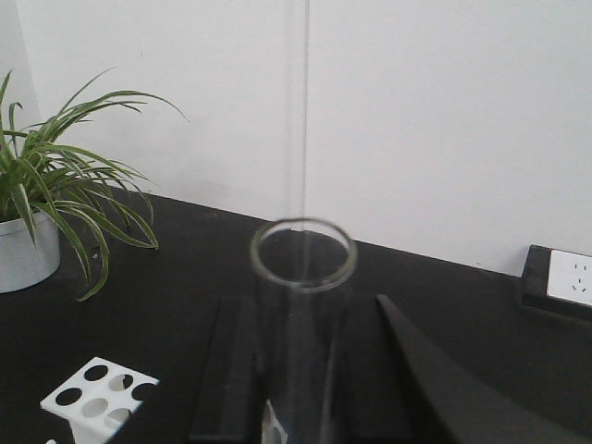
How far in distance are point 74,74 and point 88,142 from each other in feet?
0.541

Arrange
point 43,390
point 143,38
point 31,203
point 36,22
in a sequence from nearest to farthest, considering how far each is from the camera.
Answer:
point 43,390 < point 31,203 < point 143,38 < point 36,22

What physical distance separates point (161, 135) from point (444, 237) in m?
0.649

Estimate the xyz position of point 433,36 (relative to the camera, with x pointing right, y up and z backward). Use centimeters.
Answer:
(21.9, 27.5, -73.7)

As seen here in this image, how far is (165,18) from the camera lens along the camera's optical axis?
0.926 m

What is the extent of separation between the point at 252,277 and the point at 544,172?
0.511 metres

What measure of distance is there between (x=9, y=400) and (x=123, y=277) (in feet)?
0.888

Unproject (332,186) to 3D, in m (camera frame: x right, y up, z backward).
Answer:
(0.072, 0.043, -0.910)

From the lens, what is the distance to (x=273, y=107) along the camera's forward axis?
0.899m

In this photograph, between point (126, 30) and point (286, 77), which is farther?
point (126, 30)

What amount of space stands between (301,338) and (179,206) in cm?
101.0

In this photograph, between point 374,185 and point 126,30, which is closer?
point 374,185

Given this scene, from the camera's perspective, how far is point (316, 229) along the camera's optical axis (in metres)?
0.108

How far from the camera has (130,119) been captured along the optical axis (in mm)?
1060

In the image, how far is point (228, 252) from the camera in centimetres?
87.4

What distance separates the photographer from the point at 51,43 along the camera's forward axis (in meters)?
1.076

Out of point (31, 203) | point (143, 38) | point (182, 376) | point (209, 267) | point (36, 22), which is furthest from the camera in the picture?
point (36, 22)

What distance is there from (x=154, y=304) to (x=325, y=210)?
38.6 cm

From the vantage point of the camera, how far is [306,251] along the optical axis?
0.099 metres

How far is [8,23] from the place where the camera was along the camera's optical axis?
1067 mm

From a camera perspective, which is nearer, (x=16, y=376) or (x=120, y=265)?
(x=16, y=376)

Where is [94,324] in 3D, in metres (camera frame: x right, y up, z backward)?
(-0.296, -0.171, -0.675)

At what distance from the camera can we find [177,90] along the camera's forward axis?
0.976 m
